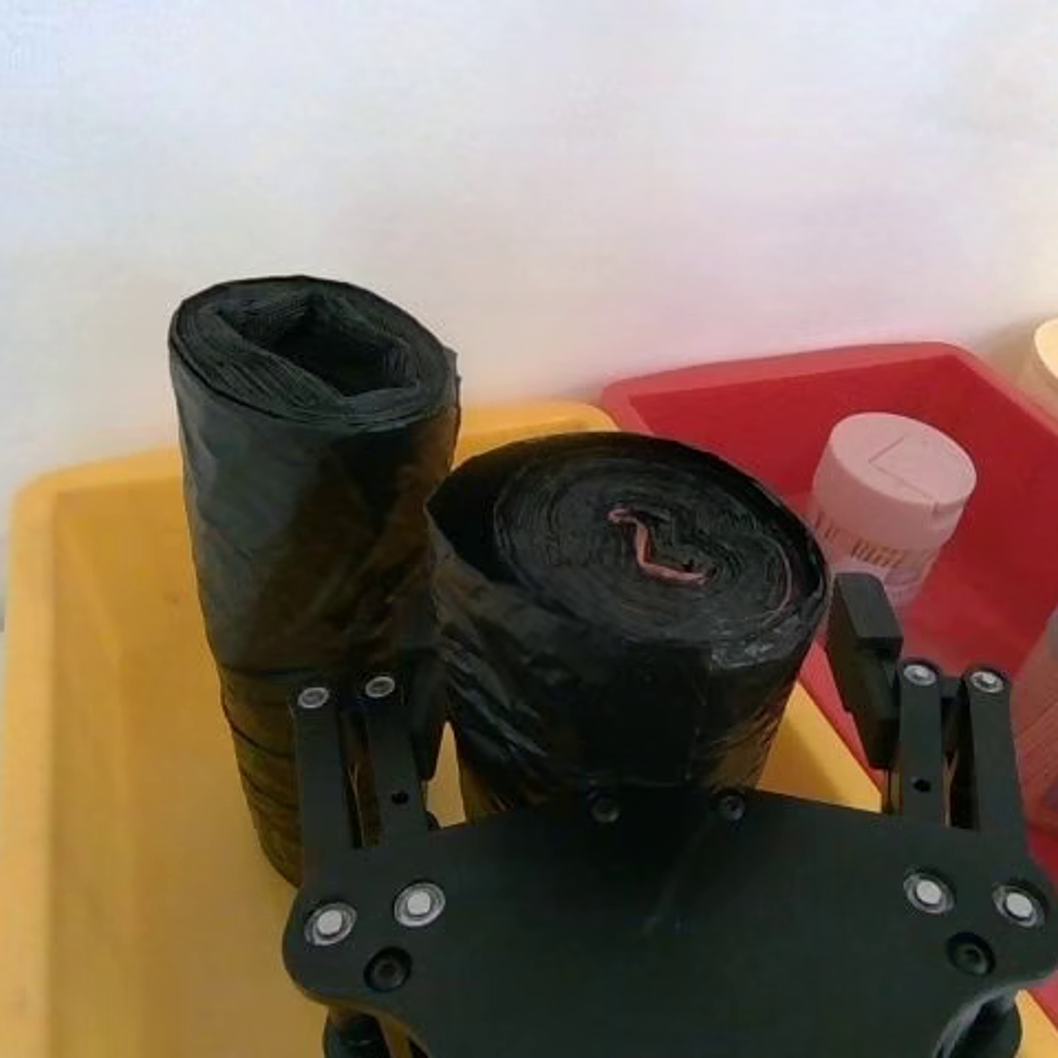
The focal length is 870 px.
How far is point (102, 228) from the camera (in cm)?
21.6
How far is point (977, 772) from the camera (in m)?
0.131
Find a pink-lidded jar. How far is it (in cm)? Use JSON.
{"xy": [893, 483], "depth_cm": 30.0}
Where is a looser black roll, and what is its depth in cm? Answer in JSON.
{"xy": [349, 452], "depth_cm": 13.4}
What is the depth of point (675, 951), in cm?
9.8
